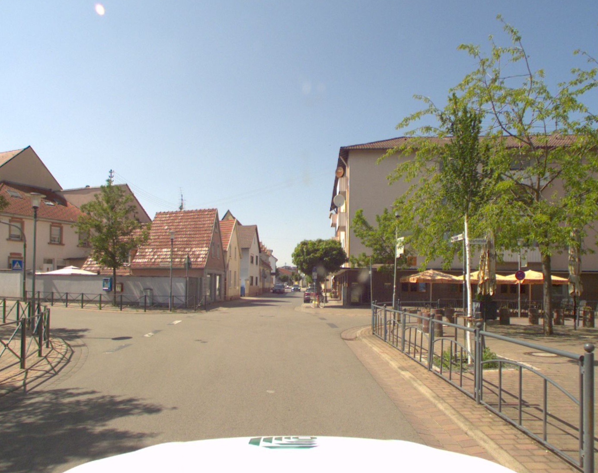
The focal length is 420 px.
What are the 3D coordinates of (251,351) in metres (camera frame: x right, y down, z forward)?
(-1.20, 2.76, 9.92)

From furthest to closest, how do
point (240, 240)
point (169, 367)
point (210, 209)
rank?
point (240, 240), point (210, 209), point (169, 367)

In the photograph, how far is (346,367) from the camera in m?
7.80

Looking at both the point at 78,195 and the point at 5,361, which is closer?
the point at 5,361

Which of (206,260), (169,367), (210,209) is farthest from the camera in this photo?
(210,209)

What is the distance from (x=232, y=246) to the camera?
40.5 m

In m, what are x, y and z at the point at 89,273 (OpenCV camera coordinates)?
(-16.38, 2.83, 31.47)

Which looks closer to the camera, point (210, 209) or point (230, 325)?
point (230, 325)

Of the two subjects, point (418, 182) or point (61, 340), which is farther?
point (418, 182)

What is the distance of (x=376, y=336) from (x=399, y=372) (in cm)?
526

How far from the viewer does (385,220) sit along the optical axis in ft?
88.8

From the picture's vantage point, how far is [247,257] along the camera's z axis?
165 feet

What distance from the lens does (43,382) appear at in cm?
695

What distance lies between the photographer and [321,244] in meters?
30.6

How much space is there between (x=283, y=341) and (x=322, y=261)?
18580 mm

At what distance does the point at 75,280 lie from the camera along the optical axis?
93.9 feet

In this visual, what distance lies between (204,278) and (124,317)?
1151 centimetres

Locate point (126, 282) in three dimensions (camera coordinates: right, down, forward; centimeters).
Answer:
(-1173, 307, 2743)

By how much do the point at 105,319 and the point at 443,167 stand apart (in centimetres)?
1633

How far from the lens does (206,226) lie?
33.2 metres

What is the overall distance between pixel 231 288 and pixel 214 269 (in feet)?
21.4

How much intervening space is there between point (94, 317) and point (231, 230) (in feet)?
68.9

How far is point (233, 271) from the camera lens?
133 feet
